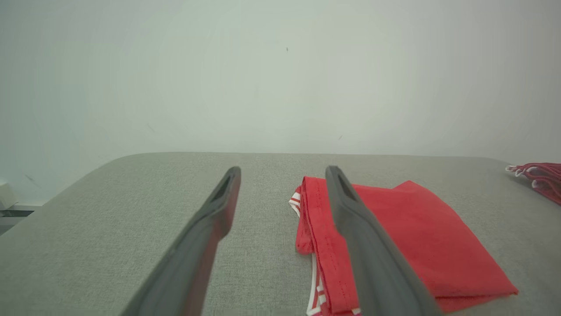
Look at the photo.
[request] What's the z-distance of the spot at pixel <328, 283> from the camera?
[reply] 193 millimeters, roughly.
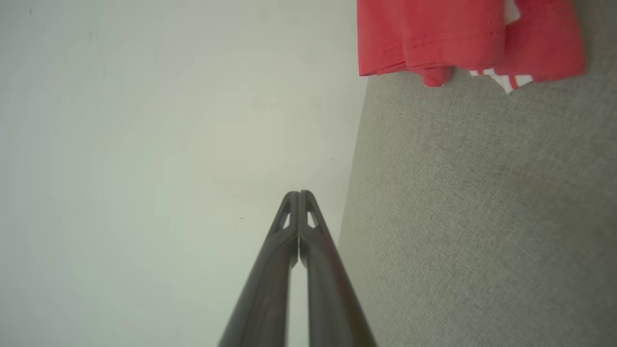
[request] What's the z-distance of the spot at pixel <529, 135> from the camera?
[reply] 121 millimeters, roughly.
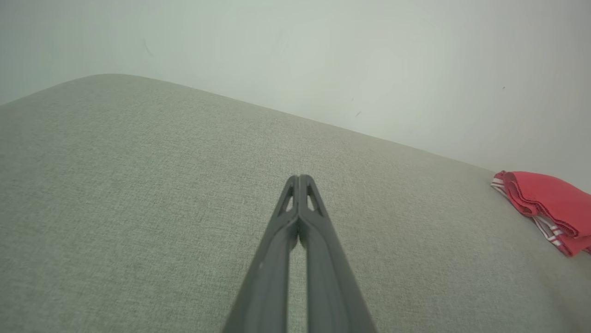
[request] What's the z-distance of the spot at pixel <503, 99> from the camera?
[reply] 629 millimeters, roughly.
